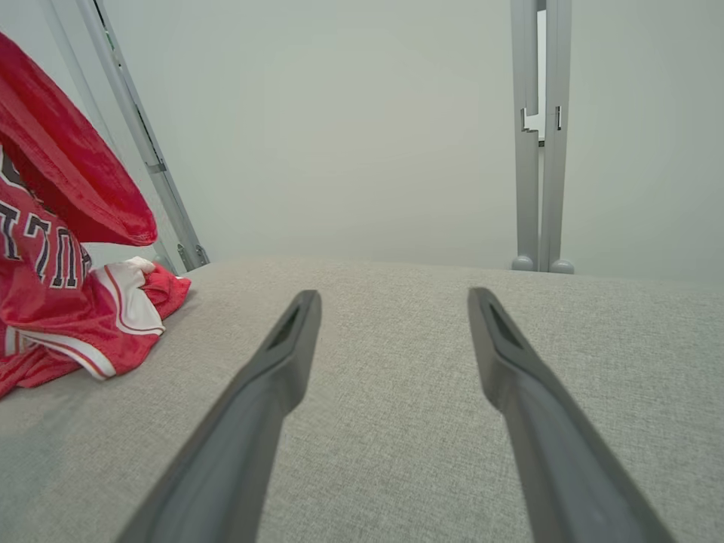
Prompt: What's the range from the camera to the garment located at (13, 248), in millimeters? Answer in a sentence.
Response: The range from the camera to the garment located at (13, 248) is 334 mm.

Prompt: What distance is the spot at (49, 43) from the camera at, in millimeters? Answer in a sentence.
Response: The scene depth at the spot at (49, 43) is 865 mm.

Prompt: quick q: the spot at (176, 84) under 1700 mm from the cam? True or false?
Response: True

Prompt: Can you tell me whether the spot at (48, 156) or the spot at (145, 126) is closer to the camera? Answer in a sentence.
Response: From the camera's viewpoint, the closer of the spot at (48, 156) and the spot at (145, 126) is the spot at (48, 156).

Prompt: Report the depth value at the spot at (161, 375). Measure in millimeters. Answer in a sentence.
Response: The estimated depth of the spot at (161, 375) from the camera is 361 mm.

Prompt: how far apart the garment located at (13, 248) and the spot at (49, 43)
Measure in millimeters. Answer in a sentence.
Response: The vector from the garment located at (13, 248) to the spot at (49, 43) has a length of 852 mm.

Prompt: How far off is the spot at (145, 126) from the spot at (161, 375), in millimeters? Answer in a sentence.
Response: The actual distance between the spot at (161, 375) and the spot at (145, 126) is close to 970 mm.

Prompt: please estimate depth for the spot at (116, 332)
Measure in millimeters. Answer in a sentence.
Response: Measured from the camera, the spot at (116, 332) is 398 mm away.

